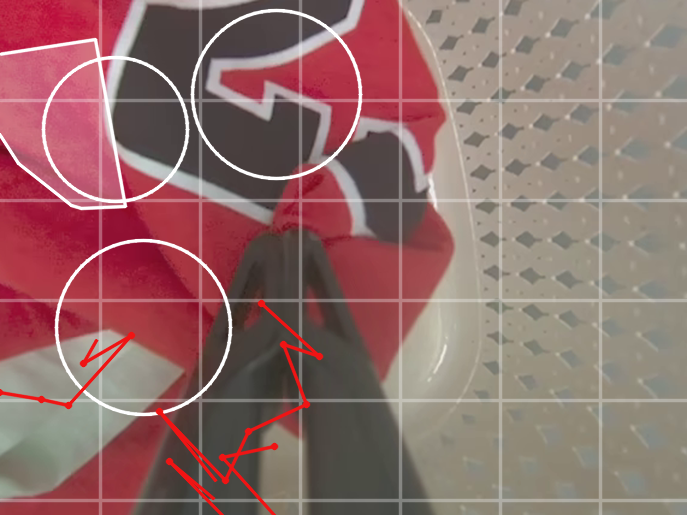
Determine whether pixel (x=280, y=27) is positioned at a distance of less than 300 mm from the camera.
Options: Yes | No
Yes
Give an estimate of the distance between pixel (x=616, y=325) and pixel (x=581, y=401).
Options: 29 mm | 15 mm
29 mm
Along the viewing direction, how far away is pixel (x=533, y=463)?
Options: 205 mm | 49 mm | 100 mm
205 mm
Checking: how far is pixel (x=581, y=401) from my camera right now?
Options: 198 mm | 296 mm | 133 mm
198 mm
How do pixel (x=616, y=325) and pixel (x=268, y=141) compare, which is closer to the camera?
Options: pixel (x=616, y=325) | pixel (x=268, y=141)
pixel (x=268, y=141)
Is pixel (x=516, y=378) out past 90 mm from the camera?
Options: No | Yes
Yes
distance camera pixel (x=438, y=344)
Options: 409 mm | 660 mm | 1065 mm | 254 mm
254 mm
